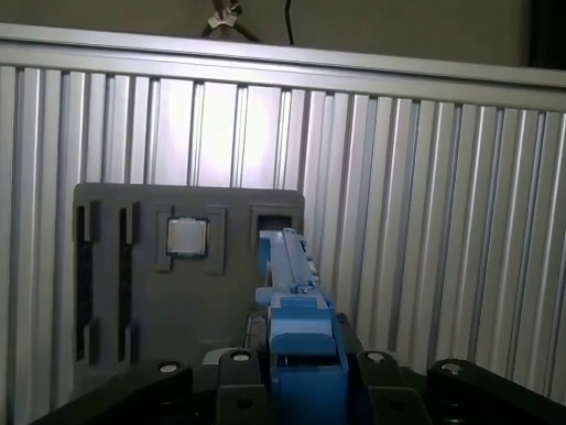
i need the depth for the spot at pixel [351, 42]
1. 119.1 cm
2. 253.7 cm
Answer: 1. 119.1 cm
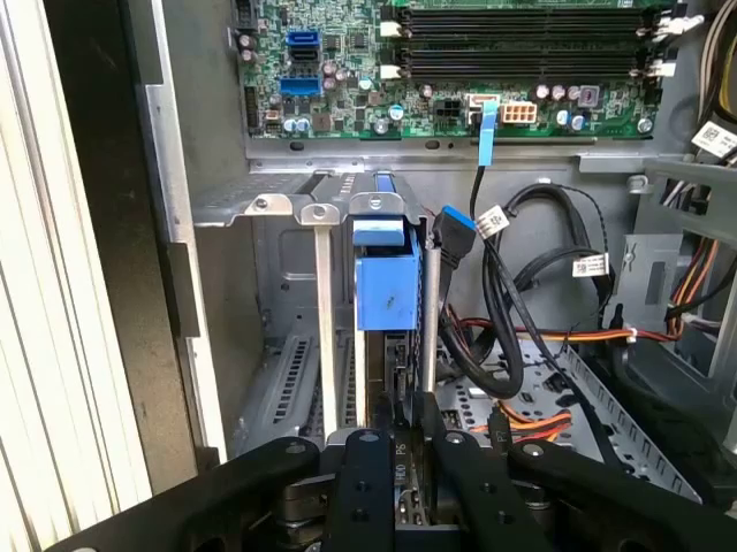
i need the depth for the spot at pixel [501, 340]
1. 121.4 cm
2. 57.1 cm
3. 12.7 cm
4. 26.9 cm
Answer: 4. 26.9 cm
